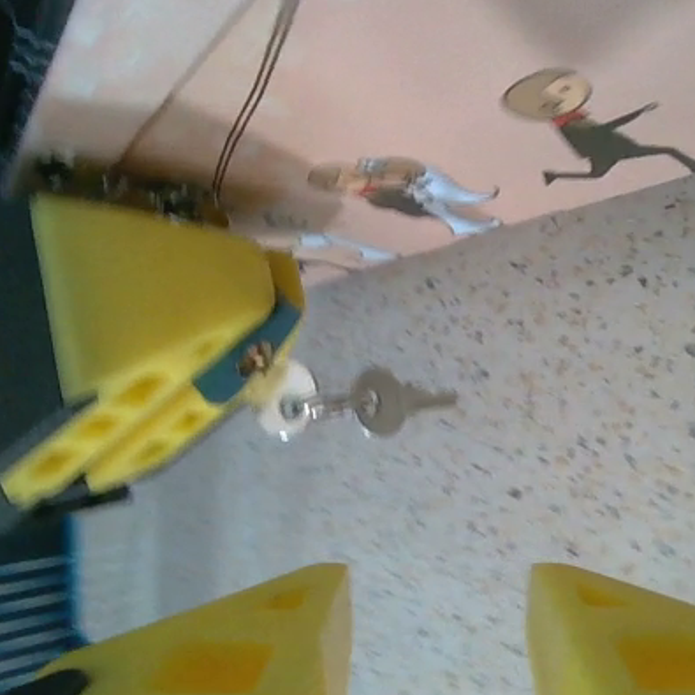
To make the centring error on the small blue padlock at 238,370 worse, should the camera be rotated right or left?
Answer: right
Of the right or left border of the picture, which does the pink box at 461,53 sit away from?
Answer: left
